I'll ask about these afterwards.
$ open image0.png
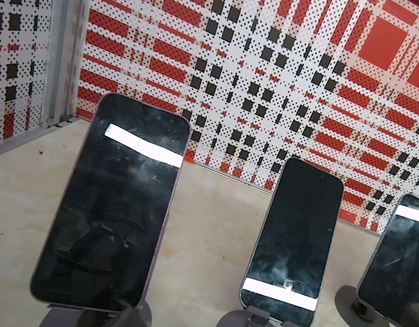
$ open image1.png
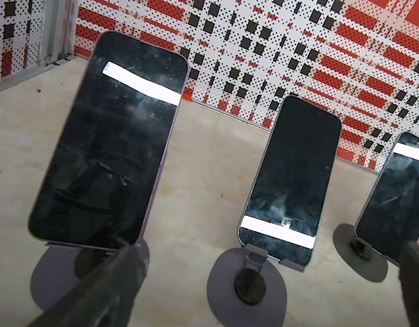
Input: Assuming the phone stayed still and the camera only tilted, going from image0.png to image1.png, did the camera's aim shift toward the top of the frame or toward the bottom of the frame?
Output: Toward the bottom of the frame.
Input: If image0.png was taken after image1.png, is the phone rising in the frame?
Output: No.
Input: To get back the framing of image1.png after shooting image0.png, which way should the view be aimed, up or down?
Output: Down.
